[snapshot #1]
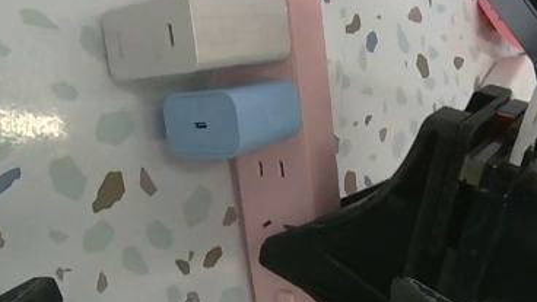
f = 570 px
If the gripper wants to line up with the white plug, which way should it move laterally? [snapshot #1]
Left.
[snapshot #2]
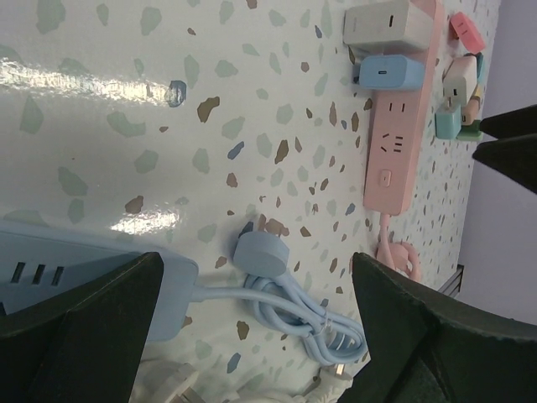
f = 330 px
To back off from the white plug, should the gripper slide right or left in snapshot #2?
Left.
